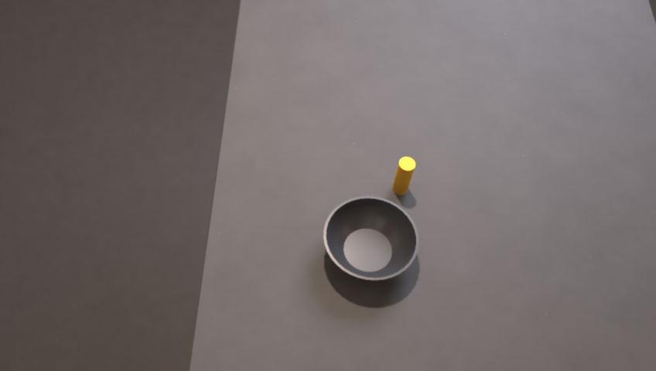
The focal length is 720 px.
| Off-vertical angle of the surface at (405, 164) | 89° |
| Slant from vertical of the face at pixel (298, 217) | 90° |
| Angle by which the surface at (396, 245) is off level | 41° |
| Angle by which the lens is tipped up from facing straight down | 33° |
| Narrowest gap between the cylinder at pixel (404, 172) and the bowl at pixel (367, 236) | 3.7 cm |
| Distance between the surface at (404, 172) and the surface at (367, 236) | 8.8 cm |
